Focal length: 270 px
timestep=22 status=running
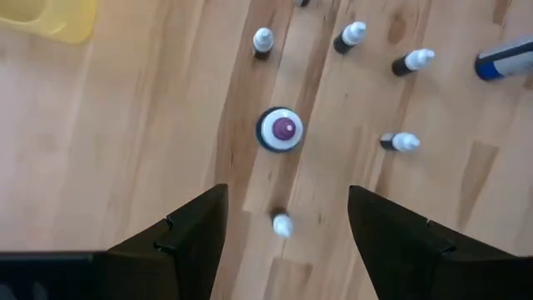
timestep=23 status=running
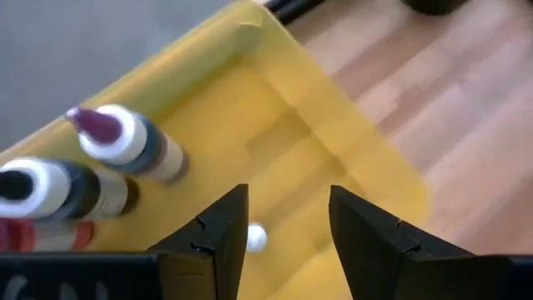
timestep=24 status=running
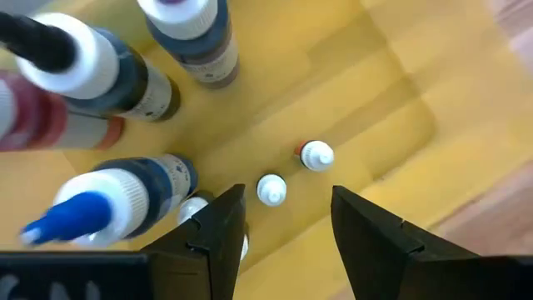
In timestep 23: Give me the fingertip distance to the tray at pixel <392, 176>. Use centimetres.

Close to 15.6cm.

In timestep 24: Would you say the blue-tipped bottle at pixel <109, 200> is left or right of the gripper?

From what I can see, left.

